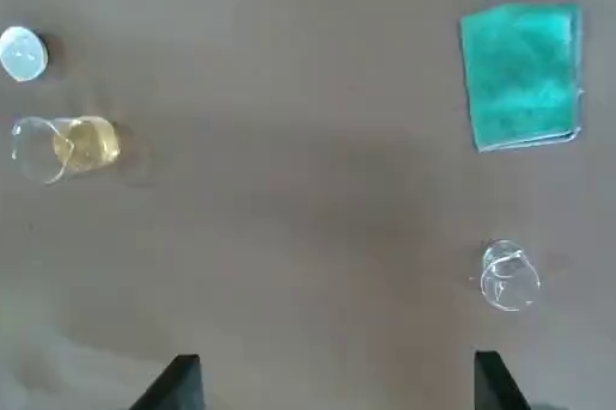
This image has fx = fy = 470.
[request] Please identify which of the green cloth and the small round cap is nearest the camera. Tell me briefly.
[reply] That would be the green cloth.
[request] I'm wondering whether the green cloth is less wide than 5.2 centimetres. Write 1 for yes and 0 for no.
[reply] 0
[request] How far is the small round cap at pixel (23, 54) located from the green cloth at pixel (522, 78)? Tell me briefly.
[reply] The distance is about 63 centimetres.
